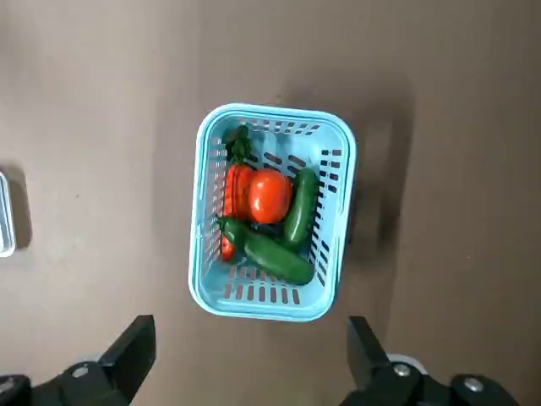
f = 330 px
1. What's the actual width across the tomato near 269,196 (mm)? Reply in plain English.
The width across the tomato near 269,196 works out to 67 millimeters.
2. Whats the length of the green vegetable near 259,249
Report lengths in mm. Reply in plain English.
Tip to tip, the green vegetable near 259,249 measures about 168 millimeters.
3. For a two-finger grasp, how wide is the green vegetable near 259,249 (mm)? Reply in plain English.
Edge to edge, the green vegetable near 259,249 spans 44 millimeters.
